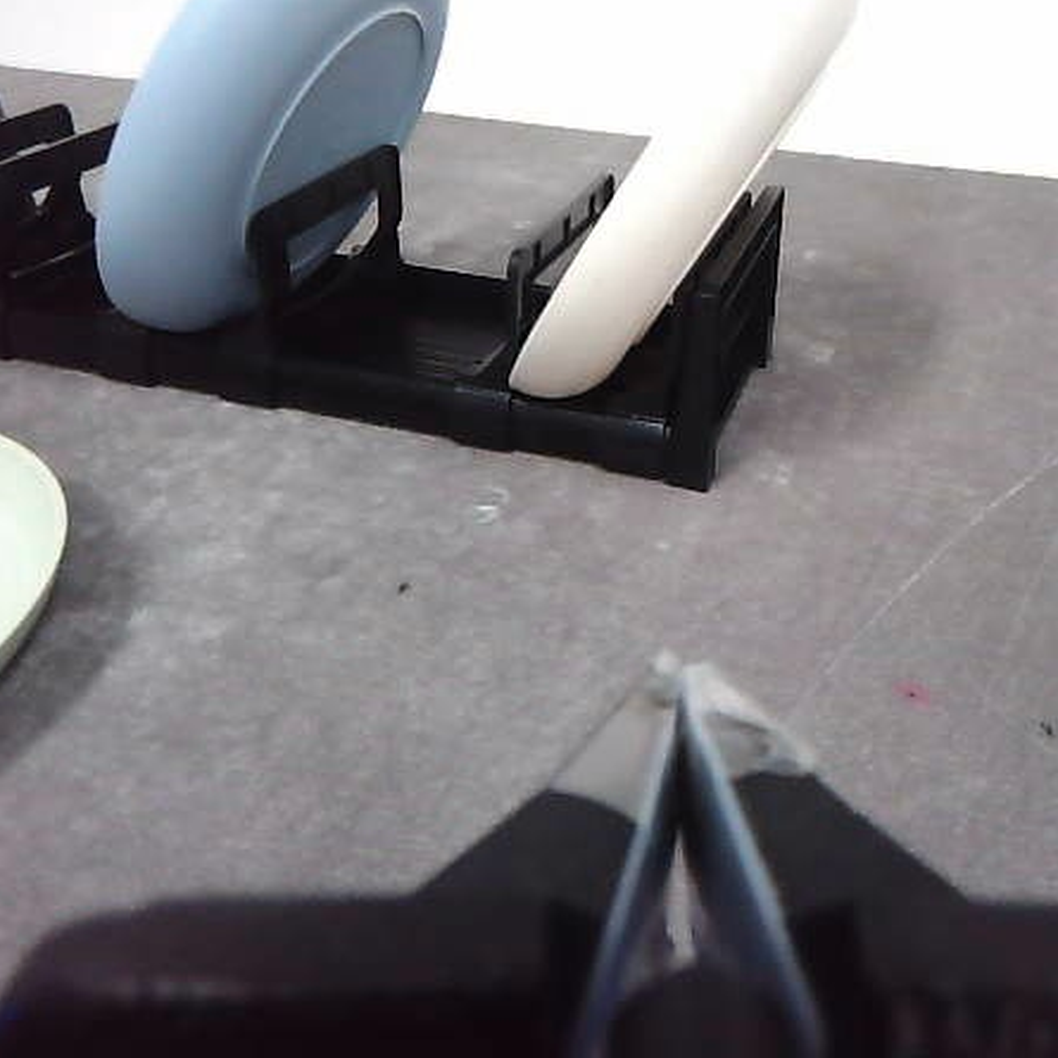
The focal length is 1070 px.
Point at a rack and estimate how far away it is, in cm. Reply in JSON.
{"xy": [391, 343], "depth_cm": 46.7}
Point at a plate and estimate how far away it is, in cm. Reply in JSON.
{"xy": [296, 60], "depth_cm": 34.9}
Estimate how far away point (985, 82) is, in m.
0.704
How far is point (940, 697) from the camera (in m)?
0.304
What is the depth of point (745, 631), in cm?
32.4
